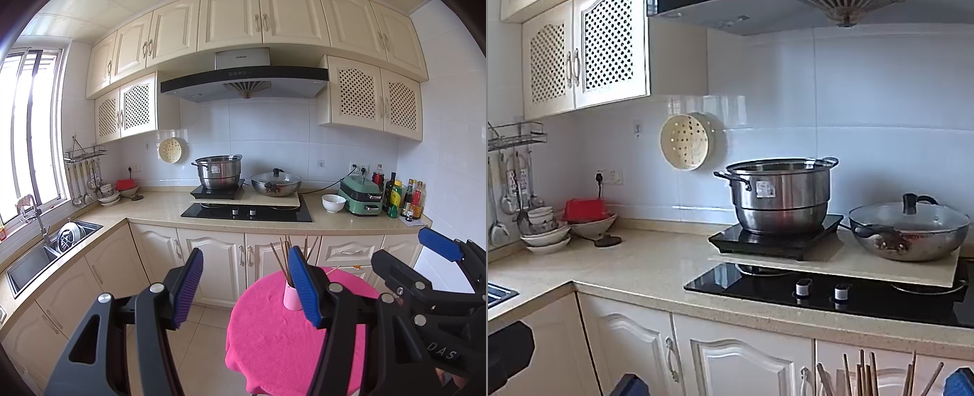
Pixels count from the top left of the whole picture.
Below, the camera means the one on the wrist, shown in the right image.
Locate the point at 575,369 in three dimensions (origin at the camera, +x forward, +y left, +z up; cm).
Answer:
(129.4, 52.6, -53.7)

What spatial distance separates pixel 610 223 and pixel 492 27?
1005mm

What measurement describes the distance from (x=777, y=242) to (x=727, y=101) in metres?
0.65

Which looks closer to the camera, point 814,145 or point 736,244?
point 736,244

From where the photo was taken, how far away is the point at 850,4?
3.429 ft

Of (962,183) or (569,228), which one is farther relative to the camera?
(569,228)

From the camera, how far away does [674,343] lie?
3.716ft

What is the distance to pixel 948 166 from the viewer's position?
1.20 meters

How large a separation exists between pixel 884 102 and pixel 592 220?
1.22 m

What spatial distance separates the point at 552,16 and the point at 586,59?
30.8cm

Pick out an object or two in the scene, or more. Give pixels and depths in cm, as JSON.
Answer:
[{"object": "hob", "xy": [834, 290], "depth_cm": 103.7}]

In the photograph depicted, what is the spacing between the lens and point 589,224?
1.75m

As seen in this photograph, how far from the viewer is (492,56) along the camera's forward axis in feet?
5.08

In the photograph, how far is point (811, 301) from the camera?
39.57 inches

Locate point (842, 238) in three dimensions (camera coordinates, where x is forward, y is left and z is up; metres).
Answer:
(1.216, -0.316, -0.112)

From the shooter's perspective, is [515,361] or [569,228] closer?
[515,361]

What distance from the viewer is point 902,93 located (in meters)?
1.24

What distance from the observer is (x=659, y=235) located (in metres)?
1.72
